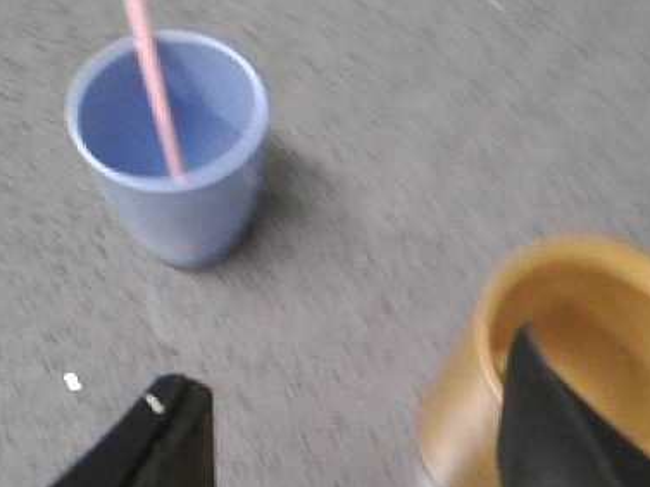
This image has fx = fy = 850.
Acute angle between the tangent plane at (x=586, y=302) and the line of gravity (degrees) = 1
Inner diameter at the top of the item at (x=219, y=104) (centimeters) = 7
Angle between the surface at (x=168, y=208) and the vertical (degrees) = 7
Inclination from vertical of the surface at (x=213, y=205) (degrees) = 7
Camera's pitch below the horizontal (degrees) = 64
